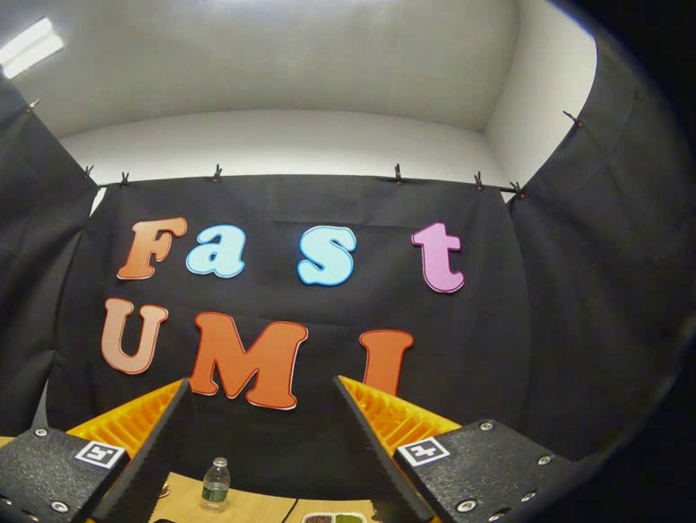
Compare pixel (409, 440) with pixel (336, 277): which one is closer to the camera? pixel (409, 440)
Compare pixel (237, 257) with pixel (262, 412): which one is closer to the camera? pixel (262, 412)
Pixel (409, 440) is how far from pixel (262, 412) (mm)? approximately 761mm
Judge whether pixel (248, 302) lies more than 1000mm away from the camera. True or false? false
What's the distance to pixel (207, 443) from the camera position (mm)? approximately 623mm
Camera distance of pixel (448, 381) (mm)? approximately 771mm
